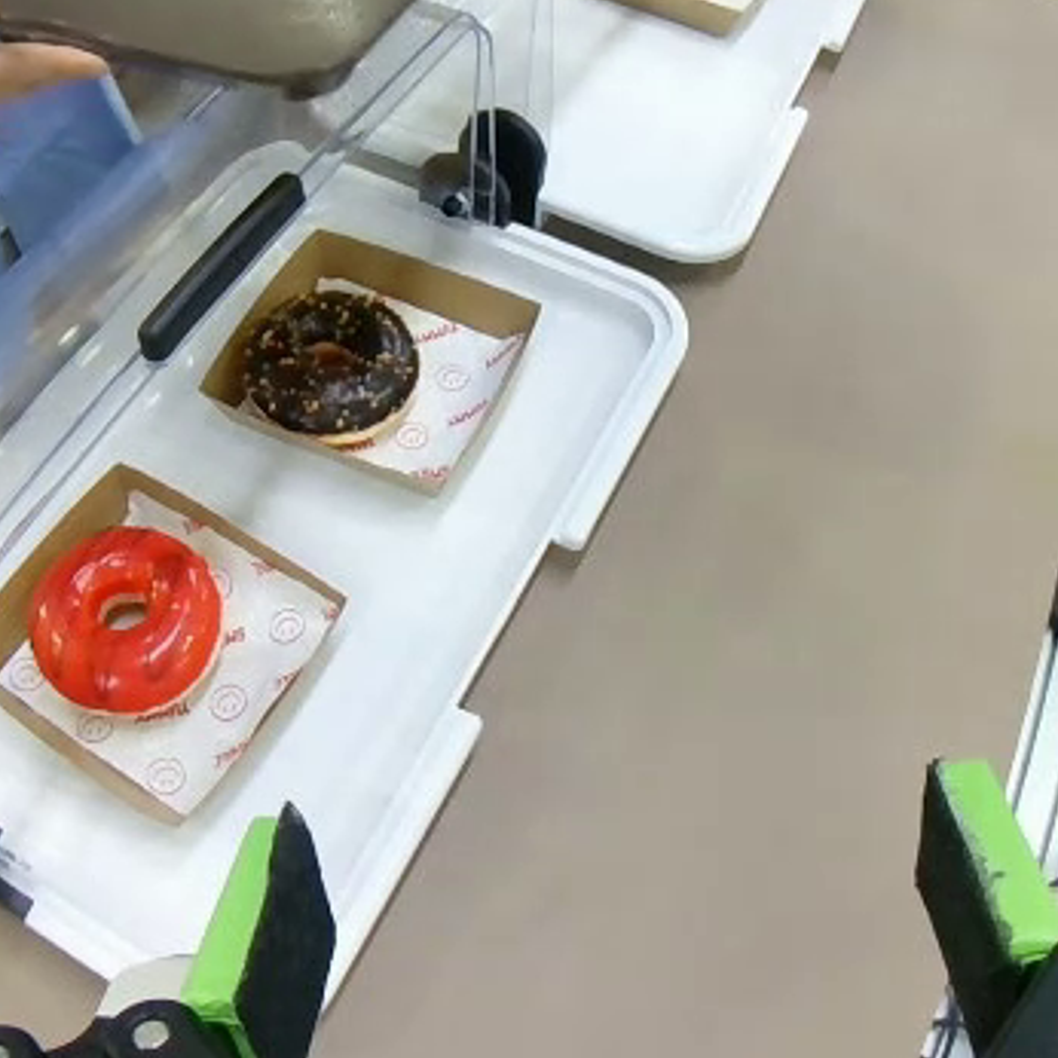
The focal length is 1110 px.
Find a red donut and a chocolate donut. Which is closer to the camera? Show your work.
Red donut: pixel (111, 668), depth: about 46.5 cm
Chocolate donut: pixel (334, 362), depth: about 57.2 cm
Depths: 46.5 < 57.2
Closer to the camera: red donut
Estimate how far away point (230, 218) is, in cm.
40.2
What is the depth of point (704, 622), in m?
0.542
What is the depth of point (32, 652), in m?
0.489
